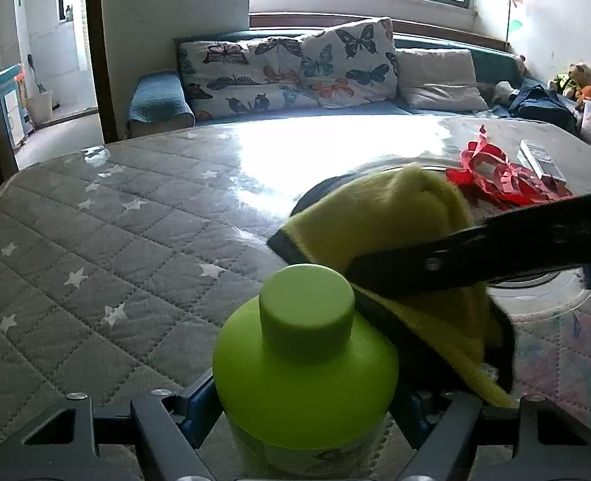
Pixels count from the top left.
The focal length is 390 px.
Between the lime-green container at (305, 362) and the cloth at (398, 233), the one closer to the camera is the lime-green container.
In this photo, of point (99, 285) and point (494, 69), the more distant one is point (494, 69).
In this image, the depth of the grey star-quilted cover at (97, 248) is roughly 333 mm.
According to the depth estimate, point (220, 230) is 357 mm from the camera.
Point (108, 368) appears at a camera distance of 224 mm.
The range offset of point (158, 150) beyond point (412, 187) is 380 mm.
